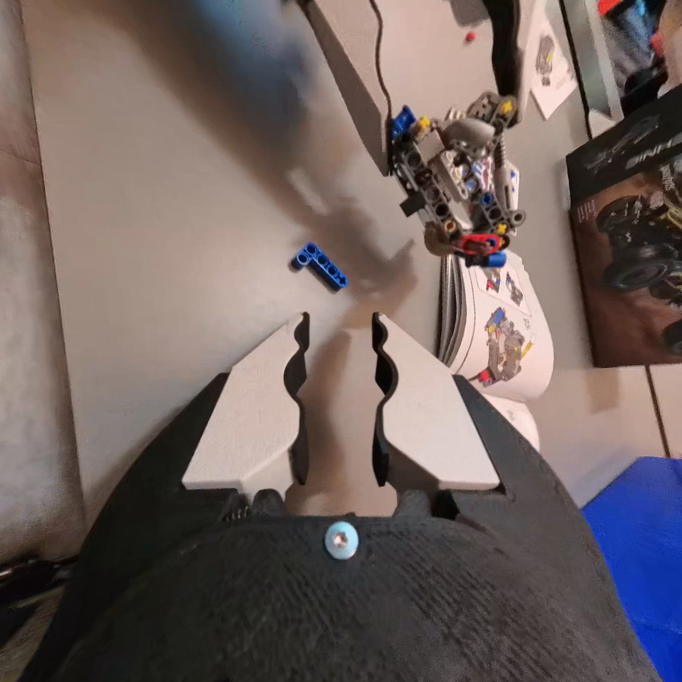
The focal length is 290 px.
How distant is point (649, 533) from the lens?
21.3cm

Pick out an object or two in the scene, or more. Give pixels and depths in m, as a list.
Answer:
- assembly [461, 177]: 0.131 m
- grey table [177, 191]: 0.134 m
- blue L-shaped beam [319, 267]: 0.159 m
- open instruction booklet [498, 339]: 0.202 m
- small leaflet [550, 63]: 0.360 m

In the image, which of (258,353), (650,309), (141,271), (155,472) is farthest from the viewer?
(650,309)

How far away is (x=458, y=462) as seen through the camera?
6.7cm

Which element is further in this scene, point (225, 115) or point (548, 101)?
point (548, 101)

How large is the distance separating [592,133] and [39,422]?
0.637 meters

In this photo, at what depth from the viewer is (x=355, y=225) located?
183 millimetres

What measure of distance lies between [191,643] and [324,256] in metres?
0.150

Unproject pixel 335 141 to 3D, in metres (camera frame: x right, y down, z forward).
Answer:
(-0.004, -0.128, 0.184)

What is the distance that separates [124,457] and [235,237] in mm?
108

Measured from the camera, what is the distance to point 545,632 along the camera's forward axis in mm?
40

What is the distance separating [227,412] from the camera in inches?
3.09

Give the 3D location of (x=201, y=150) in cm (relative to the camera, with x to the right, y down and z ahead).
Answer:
(-6.9, -9.5, 14.2)

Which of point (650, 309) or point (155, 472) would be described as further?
point (650, 309)

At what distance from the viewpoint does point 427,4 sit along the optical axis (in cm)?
25.5

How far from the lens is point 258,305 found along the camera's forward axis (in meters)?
0.145

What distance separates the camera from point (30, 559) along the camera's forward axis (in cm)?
9.7

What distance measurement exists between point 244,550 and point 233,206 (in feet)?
0.485
